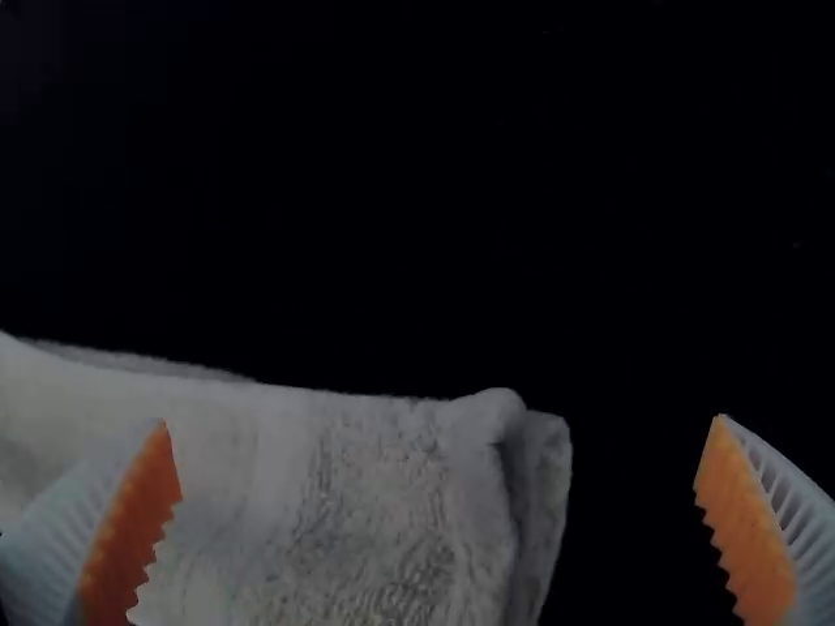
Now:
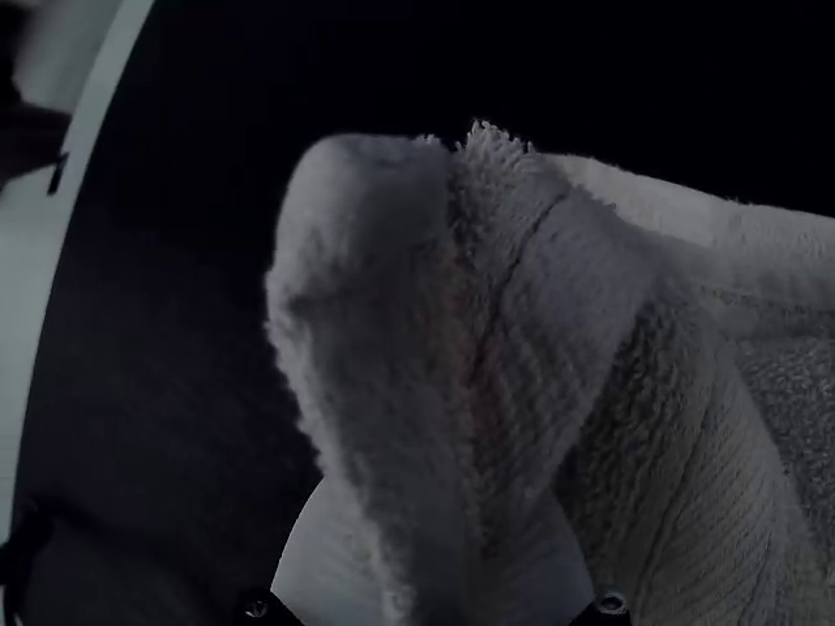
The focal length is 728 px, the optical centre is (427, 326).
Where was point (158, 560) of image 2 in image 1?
out of view
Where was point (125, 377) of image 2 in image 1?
out of view
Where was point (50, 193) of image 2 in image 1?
out of view
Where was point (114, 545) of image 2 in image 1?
out of view
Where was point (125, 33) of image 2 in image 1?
out of view
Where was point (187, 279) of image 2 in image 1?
out of view
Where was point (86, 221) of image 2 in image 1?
out of view
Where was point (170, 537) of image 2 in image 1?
out of view
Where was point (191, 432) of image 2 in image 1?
out of view
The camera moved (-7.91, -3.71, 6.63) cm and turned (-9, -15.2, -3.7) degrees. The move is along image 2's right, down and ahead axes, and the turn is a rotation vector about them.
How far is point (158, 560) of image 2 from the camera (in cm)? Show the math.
Same point in image 1: out of view, so can't triangulate
Estimated depth: about 33.4 cm
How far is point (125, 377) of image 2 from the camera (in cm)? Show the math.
Same point in image 1: out of view, so can't triangulate
Estimated depth: about 39.4 cm
